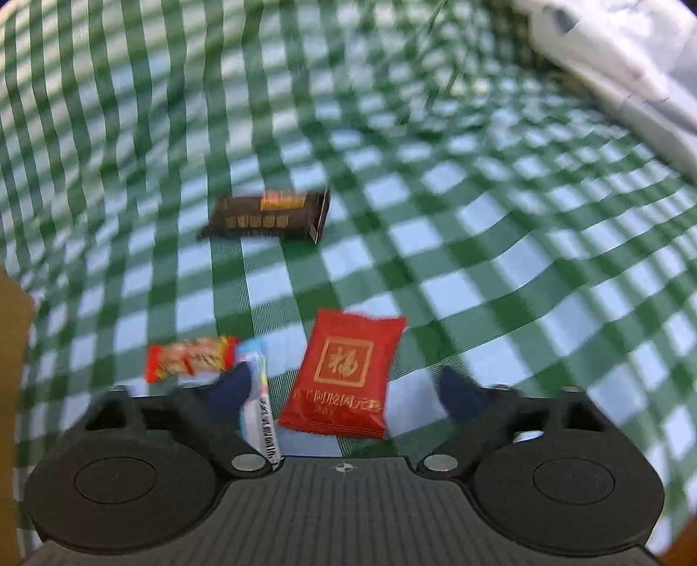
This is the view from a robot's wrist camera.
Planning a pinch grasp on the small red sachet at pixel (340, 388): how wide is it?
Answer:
4.8 centimeters.
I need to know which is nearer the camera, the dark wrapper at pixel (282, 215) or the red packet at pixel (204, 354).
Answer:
The red packet.
